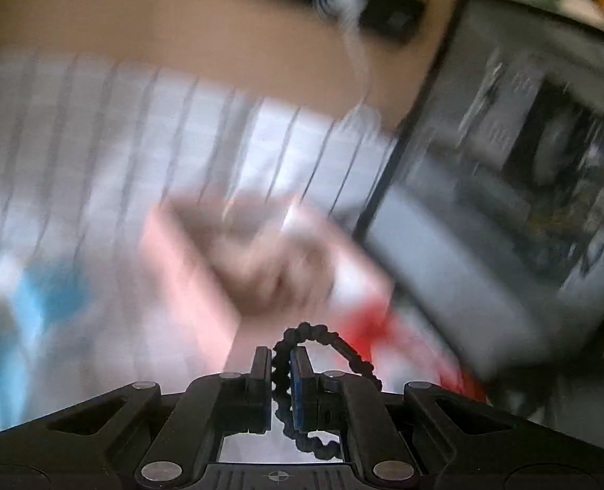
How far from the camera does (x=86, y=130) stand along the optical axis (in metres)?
0.370

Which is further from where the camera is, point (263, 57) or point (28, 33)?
point (263, 57)

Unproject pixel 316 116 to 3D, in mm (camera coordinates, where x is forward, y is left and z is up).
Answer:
(482, -20, 163)

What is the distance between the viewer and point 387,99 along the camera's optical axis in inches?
20.97

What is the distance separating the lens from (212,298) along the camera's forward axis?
29.1 centimetres

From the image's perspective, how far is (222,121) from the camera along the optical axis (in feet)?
1.479

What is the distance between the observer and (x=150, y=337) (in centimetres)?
29.8

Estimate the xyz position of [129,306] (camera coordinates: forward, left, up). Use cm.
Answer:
(31.8, 15.1, -5.3)

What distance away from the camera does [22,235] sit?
0.322 meters

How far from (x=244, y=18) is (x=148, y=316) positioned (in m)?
0.347

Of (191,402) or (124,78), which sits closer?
(191,402)

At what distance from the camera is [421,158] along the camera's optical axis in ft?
1.649

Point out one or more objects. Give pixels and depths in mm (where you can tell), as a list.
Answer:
- dark monitor (538, 210)
- black beaded bracelet (330, 343)
- pink box (197, 278): 307 mm

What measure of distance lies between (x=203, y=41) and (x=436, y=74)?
306mm

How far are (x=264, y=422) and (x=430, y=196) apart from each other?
0.443m

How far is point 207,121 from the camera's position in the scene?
0.442 meters

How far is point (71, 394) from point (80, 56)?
0.346 metres

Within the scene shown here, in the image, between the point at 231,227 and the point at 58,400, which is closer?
the point at 58,400
